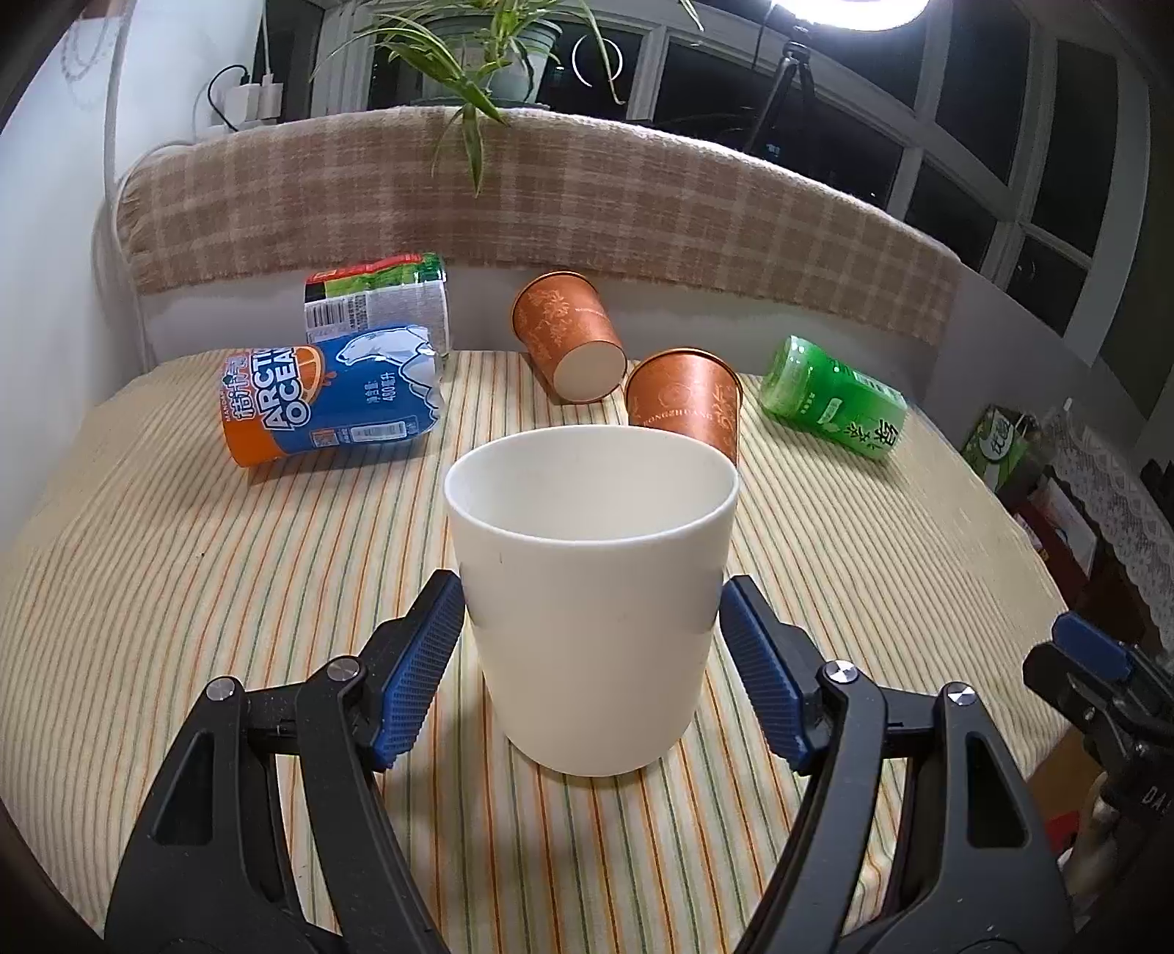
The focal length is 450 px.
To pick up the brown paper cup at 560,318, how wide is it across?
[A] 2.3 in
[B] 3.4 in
A
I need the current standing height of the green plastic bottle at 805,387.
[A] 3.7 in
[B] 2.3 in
B
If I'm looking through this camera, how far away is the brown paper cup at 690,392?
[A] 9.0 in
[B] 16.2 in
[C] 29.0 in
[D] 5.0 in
A
